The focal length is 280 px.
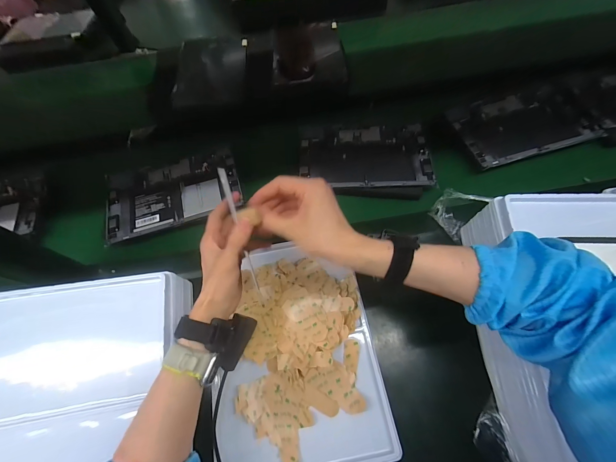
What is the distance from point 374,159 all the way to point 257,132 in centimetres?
33.4

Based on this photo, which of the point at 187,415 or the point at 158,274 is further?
the point at 158,274

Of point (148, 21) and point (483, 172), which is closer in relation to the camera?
point (483, 172)

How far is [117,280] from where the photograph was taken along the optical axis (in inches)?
15.27

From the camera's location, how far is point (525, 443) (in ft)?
1.057

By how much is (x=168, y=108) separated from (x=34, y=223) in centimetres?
37.3

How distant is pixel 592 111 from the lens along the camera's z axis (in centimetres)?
58.5

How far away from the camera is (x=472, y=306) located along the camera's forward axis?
291mm

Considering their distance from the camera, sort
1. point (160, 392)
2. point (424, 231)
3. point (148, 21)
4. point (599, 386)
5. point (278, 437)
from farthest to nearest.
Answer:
point (148, 21) > point (424, 231) > point (278, 437) > point (160, 392) > point (599, 386)

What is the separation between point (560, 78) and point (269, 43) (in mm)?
704

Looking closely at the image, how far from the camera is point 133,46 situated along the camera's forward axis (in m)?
0.808

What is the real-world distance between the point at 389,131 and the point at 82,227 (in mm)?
667

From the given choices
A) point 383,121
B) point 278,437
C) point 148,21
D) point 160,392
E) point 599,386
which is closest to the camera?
point 599,386

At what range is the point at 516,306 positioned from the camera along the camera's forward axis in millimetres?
260

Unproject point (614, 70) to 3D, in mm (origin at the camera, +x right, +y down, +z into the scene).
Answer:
(715, -374, 644)

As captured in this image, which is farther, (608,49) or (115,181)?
(608,49)

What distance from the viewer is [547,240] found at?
297mm

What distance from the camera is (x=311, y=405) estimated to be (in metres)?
0.386

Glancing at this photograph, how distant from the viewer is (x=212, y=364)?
12.48 inches

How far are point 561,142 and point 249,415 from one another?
0.746 metres

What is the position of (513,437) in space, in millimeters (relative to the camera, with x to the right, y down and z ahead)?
(253, 255, 341)

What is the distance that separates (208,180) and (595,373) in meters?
0.584

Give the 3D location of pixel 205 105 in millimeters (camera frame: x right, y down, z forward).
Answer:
(-255, -314, 691)
